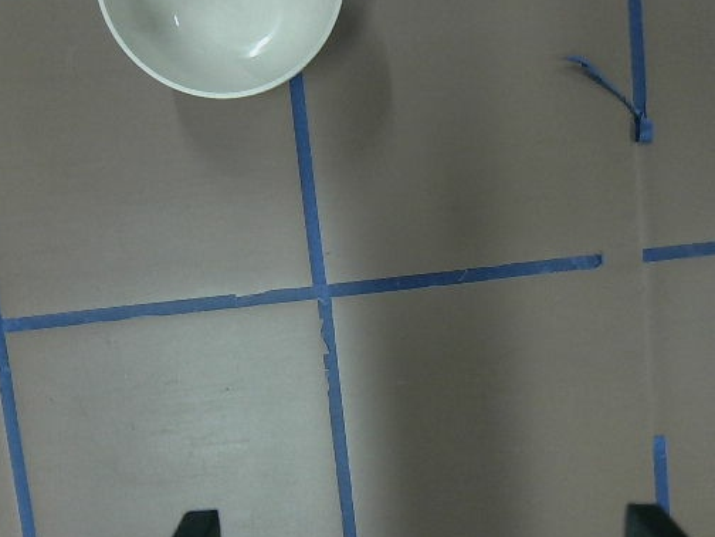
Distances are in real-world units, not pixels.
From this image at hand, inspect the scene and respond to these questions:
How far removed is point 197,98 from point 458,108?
18.7 cm

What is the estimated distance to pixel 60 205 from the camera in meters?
0.48

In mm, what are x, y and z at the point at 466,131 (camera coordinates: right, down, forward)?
(78, -99, 475)

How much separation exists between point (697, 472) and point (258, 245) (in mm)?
373

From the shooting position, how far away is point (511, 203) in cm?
47.9

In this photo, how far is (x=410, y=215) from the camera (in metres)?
0.48

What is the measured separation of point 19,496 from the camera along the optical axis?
49.3 centimetres

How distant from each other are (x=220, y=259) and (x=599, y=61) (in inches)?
12.09

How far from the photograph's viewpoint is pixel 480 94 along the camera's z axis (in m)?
0.47

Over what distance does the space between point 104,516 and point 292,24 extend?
0.38m

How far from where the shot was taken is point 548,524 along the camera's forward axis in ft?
1.63

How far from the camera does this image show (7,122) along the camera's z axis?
47.4 cm

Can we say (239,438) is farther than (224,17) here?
Yes

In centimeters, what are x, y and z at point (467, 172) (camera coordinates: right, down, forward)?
(8.0, -6.9, 47.7)

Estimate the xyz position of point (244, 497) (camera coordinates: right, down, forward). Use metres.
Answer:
(-0.085, 0.173, 0.494)

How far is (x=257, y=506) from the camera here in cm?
49.4

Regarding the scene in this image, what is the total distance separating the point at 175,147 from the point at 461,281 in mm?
229

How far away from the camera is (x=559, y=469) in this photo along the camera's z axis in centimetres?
49.3

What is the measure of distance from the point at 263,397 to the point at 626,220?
29.7 centimetres
